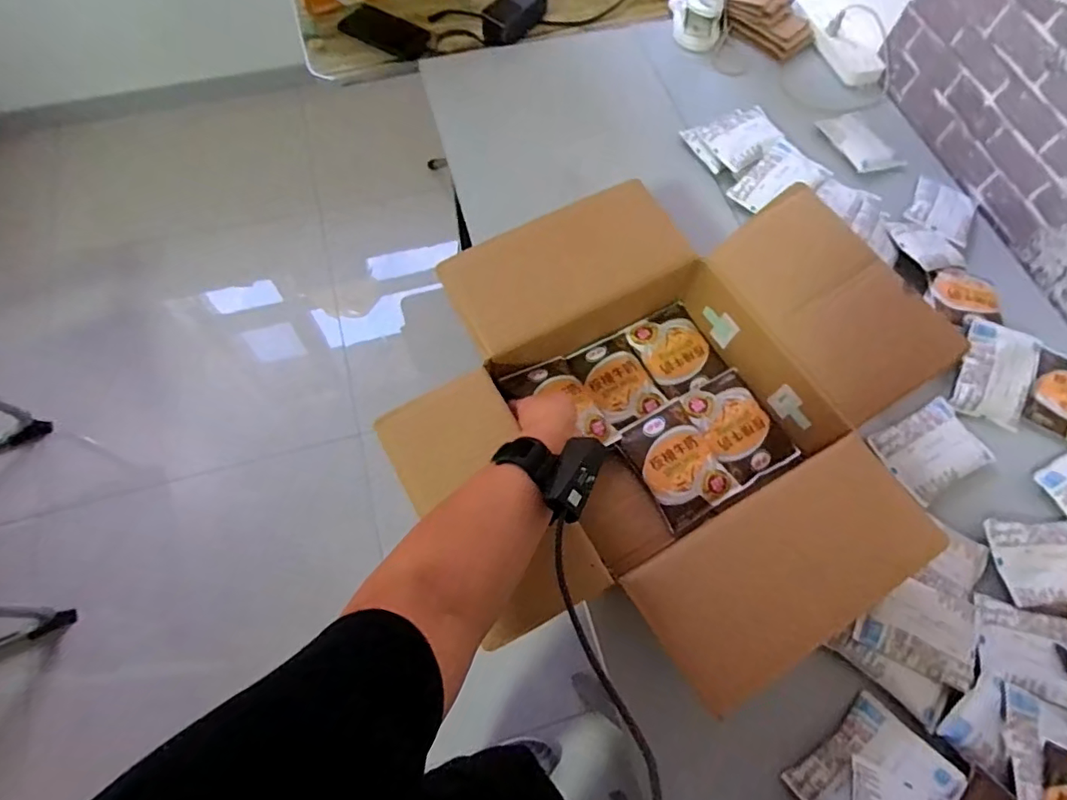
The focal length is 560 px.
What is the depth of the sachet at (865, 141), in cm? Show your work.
Edges: (815, 123), (905, 163)
Physical span ≈ 16.7 cm
Span in pixels = sqrt((905 - 815)^2 + (163 - 123)^2) = 98 px
Depth = focal length * physical span / span in pixels = 560 * 16.7 / 98 = 95.4 cm
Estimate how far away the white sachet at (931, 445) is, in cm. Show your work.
Edges: (892, 473), (964, 424)
Physical span ≈ 11.0 cm
Span in pixels = sqrt((964 - 892)^2 + (473 - 424)^2) = 87 px
Depth = focal length * physical span / span in pixels = 560 * 11.0 / 87 = 70.8 cm
